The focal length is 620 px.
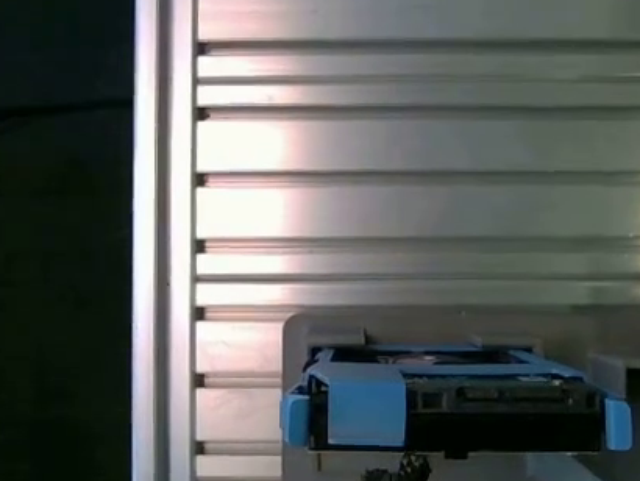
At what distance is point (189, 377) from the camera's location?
36.8cm

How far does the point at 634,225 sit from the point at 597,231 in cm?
2.3

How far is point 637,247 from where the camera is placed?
1.168 ft

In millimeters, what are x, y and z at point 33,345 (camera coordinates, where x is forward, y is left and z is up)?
(1190, 541, -200)

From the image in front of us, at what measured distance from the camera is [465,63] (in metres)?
0.368

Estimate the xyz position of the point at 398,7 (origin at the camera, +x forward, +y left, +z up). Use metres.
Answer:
(0.372, -0.048, 0.140)

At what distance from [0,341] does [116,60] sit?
0.580 meters

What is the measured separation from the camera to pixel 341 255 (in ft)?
1.203

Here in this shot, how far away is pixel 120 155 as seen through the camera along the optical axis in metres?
1.199

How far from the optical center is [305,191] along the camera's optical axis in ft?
1.215

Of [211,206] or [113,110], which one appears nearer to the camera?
[211,206]

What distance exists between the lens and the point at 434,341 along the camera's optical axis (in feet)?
1.165

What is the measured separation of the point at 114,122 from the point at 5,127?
0.214m

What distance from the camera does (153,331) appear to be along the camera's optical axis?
0.369 m

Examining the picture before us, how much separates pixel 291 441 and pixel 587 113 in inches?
10.75

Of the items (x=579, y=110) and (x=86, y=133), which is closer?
(x=579, y=110)

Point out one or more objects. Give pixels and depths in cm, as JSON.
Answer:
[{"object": "disk", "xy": [456, 408], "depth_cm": 20.7}]

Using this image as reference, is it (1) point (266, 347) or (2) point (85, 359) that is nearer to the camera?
(1) point (266, 347)
